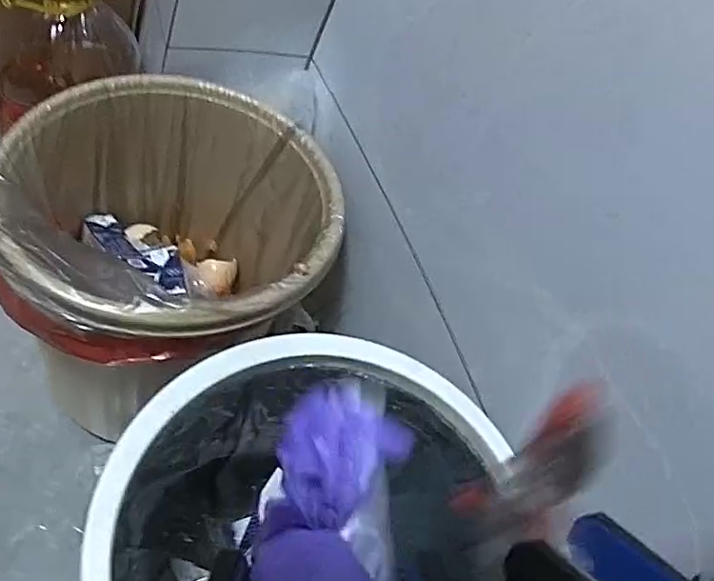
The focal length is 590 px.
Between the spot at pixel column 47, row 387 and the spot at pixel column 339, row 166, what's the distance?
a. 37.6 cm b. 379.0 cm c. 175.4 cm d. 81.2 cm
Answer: a
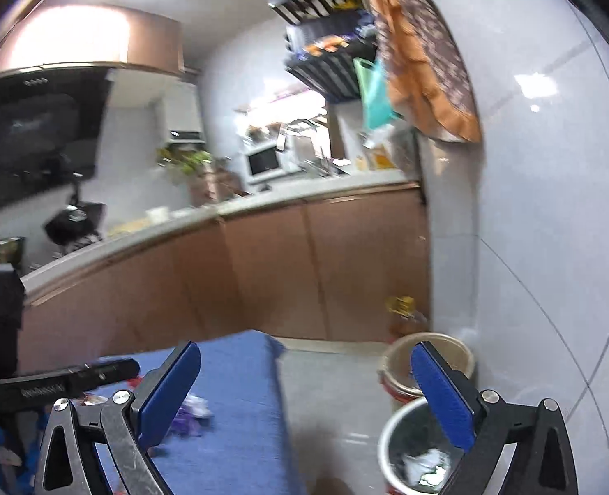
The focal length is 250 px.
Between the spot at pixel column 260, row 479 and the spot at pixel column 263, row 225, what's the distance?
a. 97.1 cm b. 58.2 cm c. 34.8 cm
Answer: a
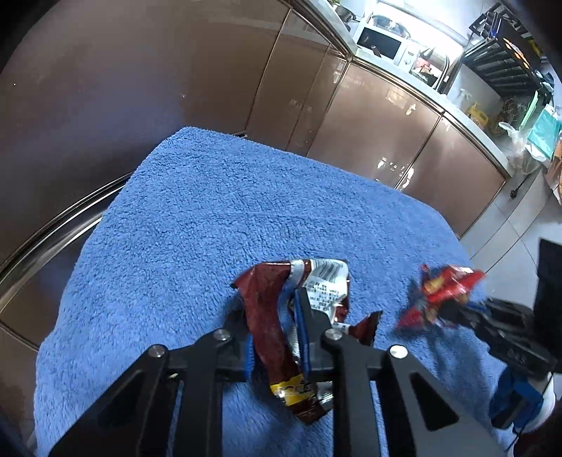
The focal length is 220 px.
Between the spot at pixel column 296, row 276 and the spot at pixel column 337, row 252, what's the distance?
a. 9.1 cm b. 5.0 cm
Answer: a
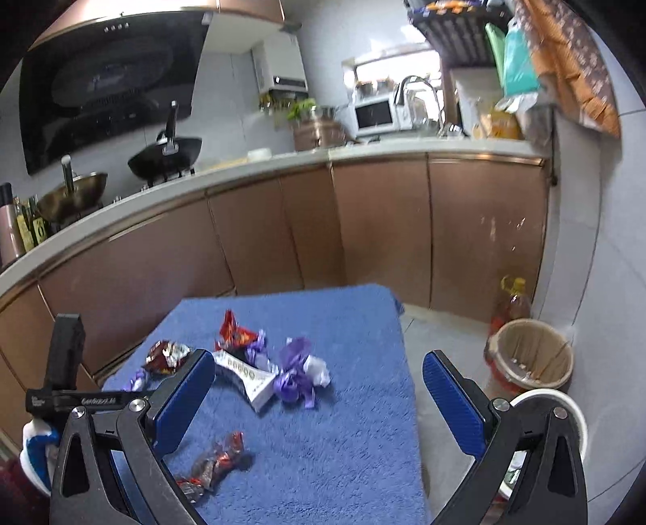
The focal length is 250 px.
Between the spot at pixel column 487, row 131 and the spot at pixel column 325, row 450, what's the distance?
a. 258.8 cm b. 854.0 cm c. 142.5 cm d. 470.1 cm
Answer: c
